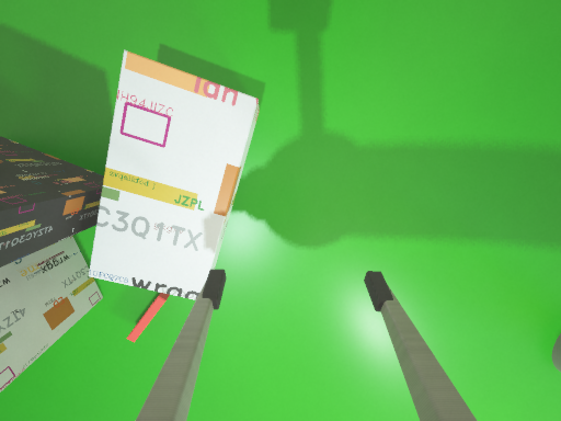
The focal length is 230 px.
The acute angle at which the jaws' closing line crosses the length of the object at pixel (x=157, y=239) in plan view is 73°.
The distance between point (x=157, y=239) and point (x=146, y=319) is 93mm.
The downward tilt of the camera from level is 75°.
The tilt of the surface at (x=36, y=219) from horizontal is 90°.
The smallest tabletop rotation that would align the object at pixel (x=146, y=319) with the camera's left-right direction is 52°.
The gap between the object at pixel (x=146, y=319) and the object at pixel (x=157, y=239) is 26mm.
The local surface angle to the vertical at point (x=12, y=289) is 0°.
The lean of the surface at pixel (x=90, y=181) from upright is 0°.
